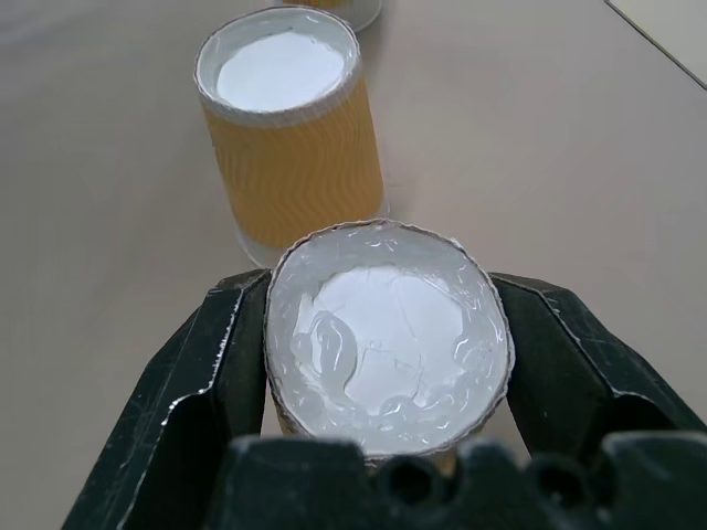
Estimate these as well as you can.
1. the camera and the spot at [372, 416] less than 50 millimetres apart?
no
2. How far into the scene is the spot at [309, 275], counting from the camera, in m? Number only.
0.097
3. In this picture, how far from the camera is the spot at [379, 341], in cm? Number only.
8.9
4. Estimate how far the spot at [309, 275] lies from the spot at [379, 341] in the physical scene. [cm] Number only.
2.2
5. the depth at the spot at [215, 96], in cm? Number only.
13.1
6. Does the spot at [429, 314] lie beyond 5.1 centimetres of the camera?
yes
